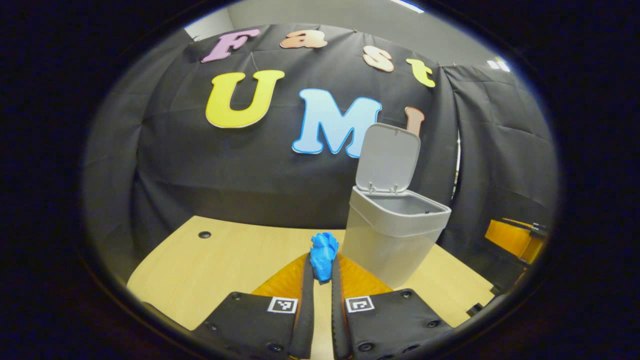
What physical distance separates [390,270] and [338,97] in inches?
31.32

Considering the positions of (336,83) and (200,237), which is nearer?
(200,237)

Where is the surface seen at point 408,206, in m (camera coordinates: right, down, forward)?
(0.310, 0.083, 0.484)

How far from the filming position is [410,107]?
73.5cm

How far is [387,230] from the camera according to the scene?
0.273 meters

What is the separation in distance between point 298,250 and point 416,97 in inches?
45.64

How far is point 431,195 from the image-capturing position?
2.904ft

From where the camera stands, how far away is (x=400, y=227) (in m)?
0.262

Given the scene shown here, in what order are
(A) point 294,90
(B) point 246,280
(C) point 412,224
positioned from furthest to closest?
1. (A) point 294,90
2. (B) point 246,280
3. (C) point 412,224

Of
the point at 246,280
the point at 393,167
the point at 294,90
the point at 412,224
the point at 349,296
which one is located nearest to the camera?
the point at 349,296

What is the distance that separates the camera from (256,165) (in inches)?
26.33

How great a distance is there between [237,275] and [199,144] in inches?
25.71

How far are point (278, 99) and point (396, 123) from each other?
0.624 meters

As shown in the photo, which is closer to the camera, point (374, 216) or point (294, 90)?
point (374, 216)

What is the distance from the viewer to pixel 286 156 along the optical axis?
0.684 metres

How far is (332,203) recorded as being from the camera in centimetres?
77.4

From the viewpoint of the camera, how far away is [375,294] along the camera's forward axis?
0.211 feet

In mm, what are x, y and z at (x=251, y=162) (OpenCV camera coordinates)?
(-296, -114, 662)

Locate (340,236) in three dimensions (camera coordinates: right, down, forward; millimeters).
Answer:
(100, 268, 696)

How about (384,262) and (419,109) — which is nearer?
(384,262)

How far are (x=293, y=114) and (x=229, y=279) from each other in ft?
2.450

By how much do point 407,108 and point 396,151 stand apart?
51.8 centimetres

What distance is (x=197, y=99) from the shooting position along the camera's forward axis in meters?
0.517
